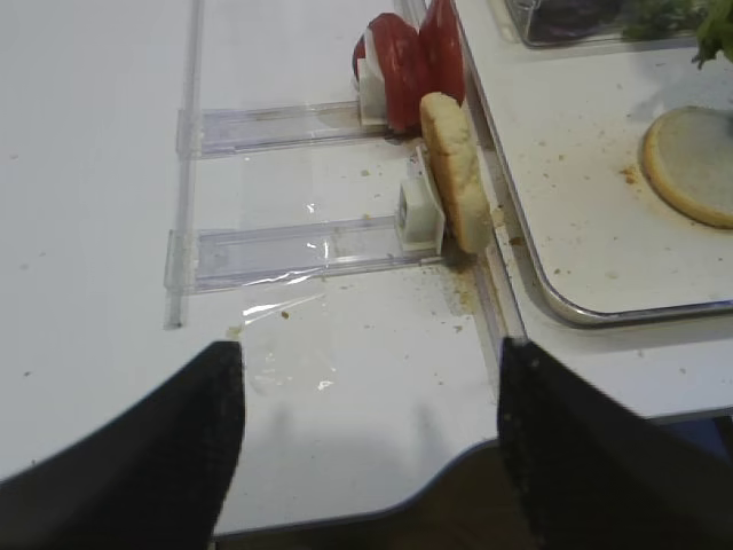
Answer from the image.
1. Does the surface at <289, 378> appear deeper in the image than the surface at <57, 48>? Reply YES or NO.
NO
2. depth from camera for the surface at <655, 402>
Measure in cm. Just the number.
27.3
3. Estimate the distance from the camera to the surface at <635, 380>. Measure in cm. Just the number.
27.8
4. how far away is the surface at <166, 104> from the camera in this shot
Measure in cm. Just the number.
36.8
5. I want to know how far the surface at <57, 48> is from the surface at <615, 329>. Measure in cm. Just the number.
40.2
